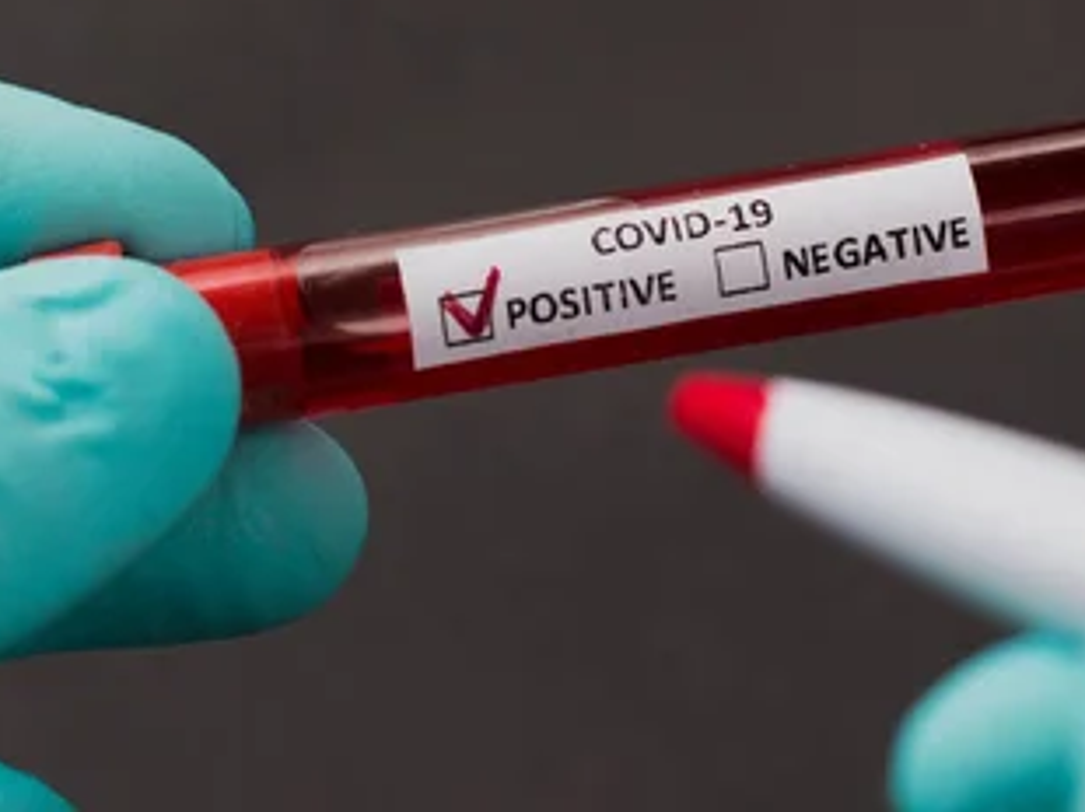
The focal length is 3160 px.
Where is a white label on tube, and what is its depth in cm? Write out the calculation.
Location: (694, 260)
Edges: (407, 309), (974, 211)
Size in the image = √((974 − 407)² + (309 − 211)²) = 575 px
Physical size ≈ 4.0 cm
Depth = focal length × physical size / size in the image = 3160 × 4.0 / 575 = 22.0 cm
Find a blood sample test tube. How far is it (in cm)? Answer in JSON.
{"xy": [694, 267], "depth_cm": 22.0}
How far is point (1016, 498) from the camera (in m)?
0.20
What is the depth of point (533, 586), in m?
0.28
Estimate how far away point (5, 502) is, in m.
0.22
